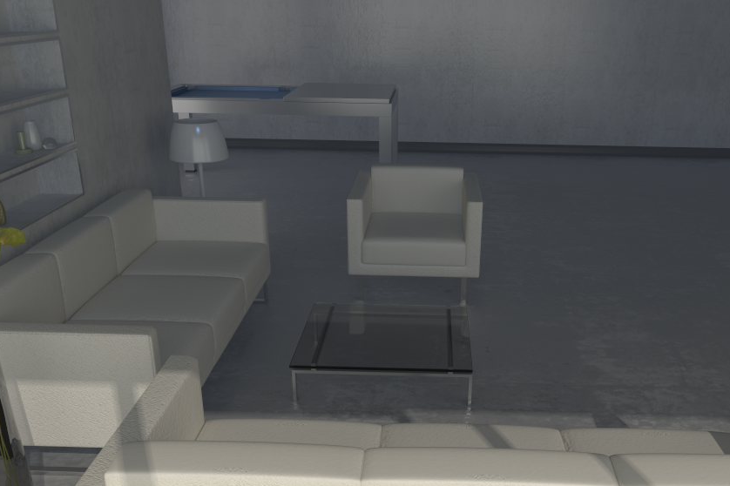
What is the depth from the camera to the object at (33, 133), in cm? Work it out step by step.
Opposite edges: (29, 120), (35, 150)
Actual size across the view ≈ 14.3 cm
Size in the image = √((35 - 29)² + (150 - 120)²) = 31 px
Focal length ≈ 770 px
Distance from the camera = focal length · actual size / size in the image = 770 · 14.3 / 31 = 355.2 cm
